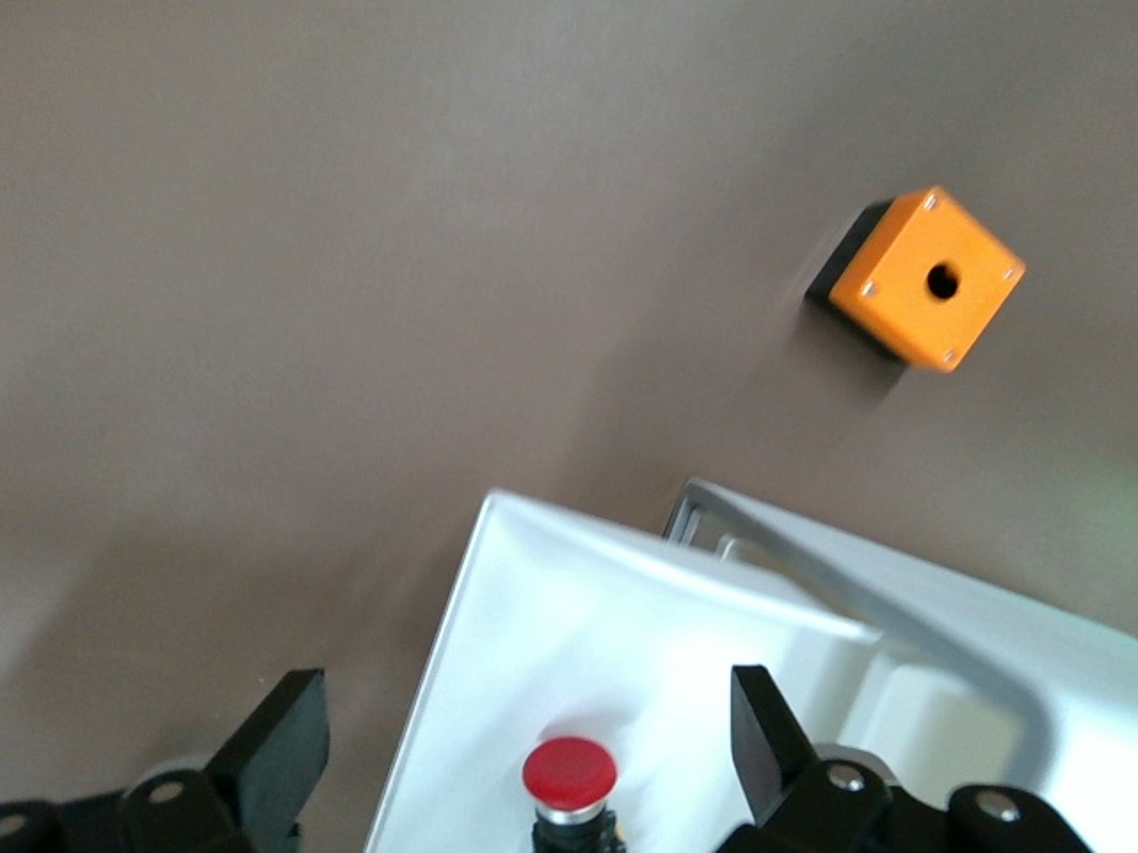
What gripper opening do I need for the red button? (in inches)

I'd estimate 1.4 inches.

